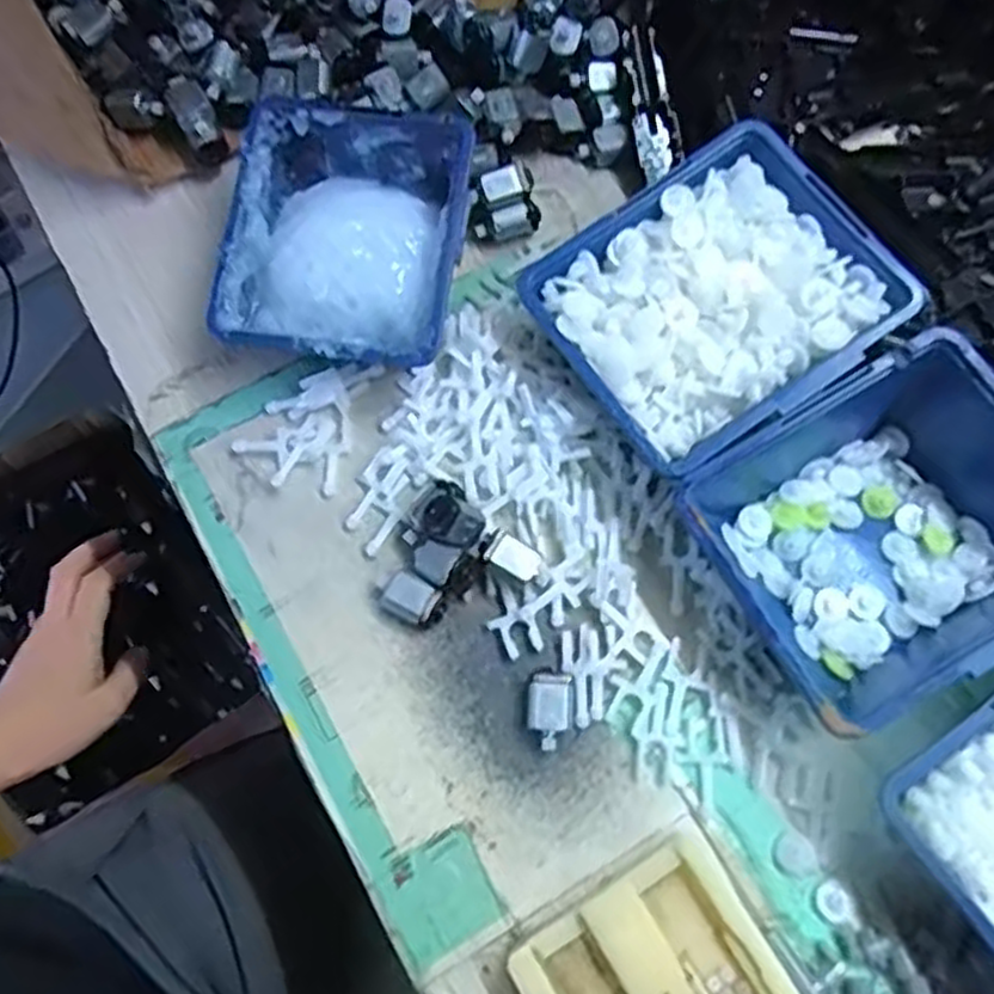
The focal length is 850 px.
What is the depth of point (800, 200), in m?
0.366
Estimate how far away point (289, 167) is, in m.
0.388
